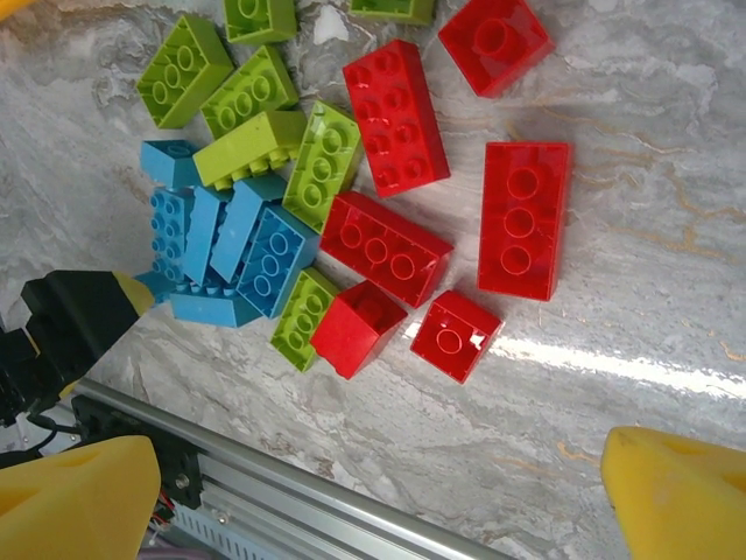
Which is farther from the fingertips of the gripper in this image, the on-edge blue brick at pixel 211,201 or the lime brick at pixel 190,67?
the lime brick

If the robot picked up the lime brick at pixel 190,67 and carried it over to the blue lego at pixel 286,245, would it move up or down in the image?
down

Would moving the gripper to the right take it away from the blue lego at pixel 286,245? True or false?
true

